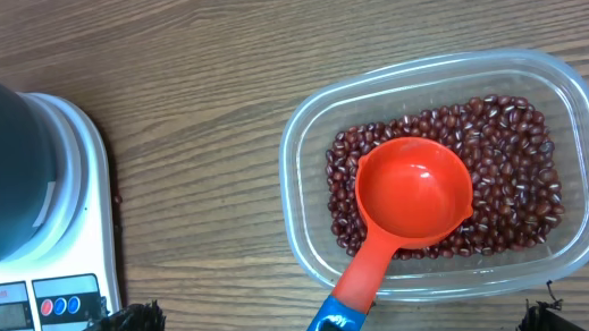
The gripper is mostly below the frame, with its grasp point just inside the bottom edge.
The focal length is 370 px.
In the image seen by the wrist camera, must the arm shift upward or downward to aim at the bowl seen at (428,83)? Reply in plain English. Shift up.
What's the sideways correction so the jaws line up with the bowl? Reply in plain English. Close to 44 mm to the right.
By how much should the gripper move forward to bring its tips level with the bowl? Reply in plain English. About 128 mm along the axis.
